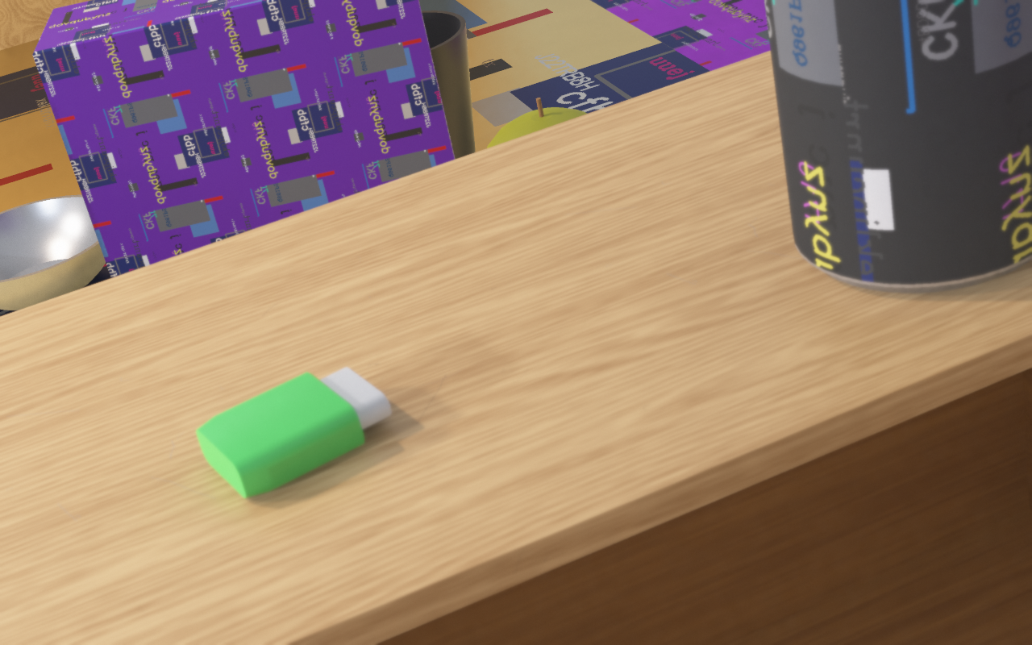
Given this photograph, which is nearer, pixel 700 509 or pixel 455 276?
pixel 455 276

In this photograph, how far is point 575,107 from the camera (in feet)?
3.501

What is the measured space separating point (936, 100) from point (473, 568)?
16.2 cm

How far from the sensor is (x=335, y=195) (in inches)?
28.96

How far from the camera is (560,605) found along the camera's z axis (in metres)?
0.539

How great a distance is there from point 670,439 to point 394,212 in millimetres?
180

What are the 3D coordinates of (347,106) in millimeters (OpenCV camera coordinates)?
(-74, -94, 717)

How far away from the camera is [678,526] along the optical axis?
54.5 centimetres

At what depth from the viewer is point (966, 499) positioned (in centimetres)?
59.3

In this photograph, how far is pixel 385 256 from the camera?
0.521 meters

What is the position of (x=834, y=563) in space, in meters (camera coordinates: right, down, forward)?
(0.113, 0.085, 0.580)

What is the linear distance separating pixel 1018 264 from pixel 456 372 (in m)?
0.152

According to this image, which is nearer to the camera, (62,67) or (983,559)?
(983,559)

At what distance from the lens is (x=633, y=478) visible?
0.390 meters

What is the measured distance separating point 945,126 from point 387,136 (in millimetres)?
357

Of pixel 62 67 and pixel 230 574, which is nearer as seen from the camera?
pixel 230 574

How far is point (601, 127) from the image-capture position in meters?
0.578
